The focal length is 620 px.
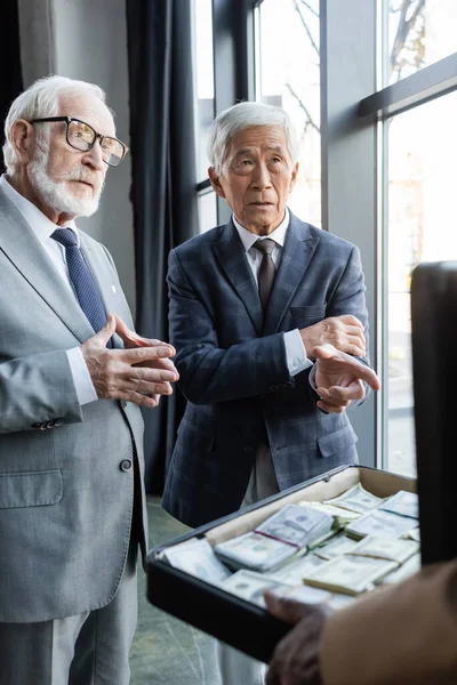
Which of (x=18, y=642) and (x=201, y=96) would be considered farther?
(x=201, y=96)

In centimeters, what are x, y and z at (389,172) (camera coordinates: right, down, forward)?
(57, -61, 220)

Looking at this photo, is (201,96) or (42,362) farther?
(201,96)

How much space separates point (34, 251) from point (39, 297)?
112mm

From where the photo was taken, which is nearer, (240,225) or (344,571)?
(344,571)

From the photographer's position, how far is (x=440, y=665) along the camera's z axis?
22.2 inches

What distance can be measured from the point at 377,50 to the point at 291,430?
148cm

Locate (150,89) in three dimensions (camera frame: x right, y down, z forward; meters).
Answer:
(-0.47, -1.52, 3.70)

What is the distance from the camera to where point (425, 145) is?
6.59ft

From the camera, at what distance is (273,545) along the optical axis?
0.82 meters

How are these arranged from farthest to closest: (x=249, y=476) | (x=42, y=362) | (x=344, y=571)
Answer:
1. (x=249, y=476)
2. (x=42, y=362)
3. (x=344, y=571)

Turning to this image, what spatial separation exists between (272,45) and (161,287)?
5.02 ft

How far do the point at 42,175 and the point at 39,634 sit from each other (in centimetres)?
105

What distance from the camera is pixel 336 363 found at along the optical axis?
1.36 m

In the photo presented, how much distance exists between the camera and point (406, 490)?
992 millimetres

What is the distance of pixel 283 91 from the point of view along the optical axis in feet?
9.19

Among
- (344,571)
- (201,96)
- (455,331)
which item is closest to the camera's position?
(455,331)

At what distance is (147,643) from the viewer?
7.88 ft

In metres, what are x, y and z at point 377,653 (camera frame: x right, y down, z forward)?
(0.14, 0.30, 0.59)

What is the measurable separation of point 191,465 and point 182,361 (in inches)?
10.8

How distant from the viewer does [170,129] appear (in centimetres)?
375

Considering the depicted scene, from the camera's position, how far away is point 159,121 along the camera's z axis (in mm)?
3672

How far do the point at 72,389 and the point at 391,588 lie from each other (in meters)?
0.82
